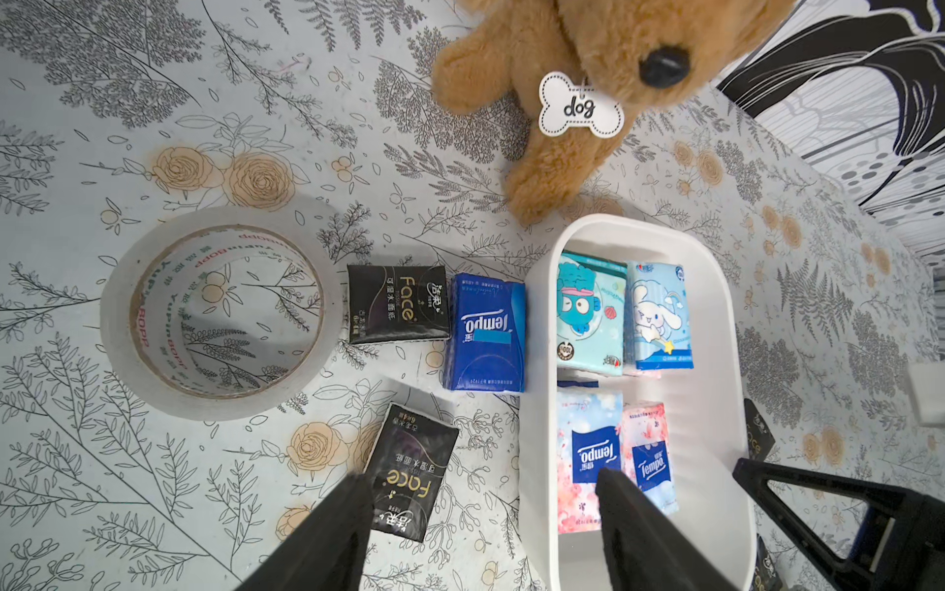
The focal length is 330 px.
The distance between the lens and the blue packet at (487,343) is 222 millimetres.
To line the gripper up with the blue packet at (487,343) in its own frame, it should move 6 millimetres to the right and 38 millimetres down.
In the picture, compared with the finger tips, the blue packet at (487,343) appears higher.
